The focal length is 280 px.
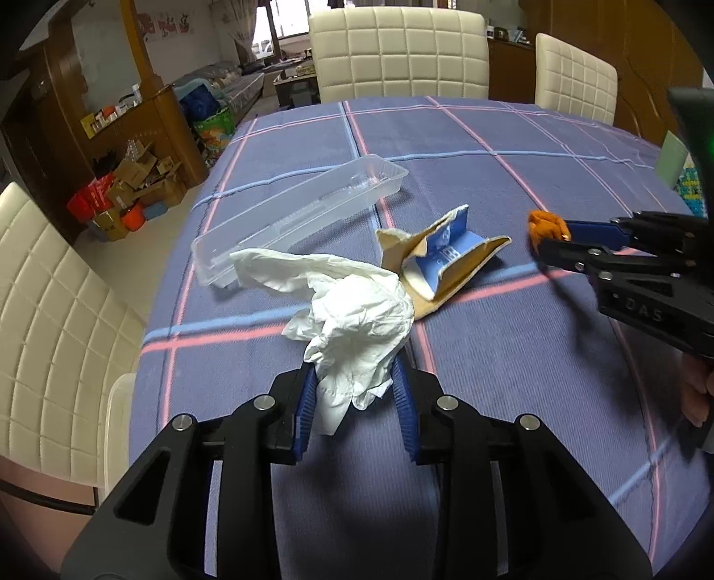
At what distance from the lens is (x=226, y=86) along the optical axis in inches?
119.68

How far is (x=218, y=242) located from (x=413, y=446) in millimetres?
195

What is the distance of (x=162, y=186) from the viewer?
5.125 feet

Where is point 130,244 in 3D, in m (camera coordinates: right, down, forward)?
(-1.701, -0.324, 1.545)

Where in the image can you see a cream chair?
[53,312]

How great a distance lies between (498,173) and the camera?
233 mm

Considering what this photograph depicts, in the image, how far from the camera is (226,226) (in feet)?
0.64

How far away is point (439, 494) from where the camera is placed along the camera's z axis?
0.10 meters

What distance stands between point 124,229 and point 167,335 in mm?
2297

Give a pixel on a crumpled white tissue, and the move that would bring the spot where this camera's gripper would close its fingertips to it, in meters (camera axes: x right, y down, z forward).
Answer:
(357, 321), offset (0.001, -0.023, -0.037)

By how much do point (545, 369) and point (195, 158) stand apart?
2359mm

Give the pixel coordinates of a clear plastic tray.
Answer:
(299, 219)

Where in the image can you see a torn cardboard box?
[446,263]

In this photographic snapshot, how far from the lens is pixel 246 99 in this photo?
2.70 metres

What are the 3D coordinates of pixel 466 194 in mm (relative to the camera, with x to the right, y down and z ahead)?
(95, -80, 214)

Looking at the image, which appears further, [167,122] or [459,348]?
[167,122]

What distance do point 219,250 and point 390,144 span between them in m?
0.21

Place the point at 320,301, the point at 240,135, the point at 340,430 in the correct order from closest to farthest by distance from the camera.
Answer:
the point at 320,301 → the point at 340,430 → the point at 240,135

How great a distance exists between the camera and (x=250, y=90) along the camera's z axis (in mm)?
2822

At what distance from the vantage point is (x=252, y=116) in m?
2.69

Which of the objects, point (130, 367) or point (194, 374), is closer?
point (194, 374)
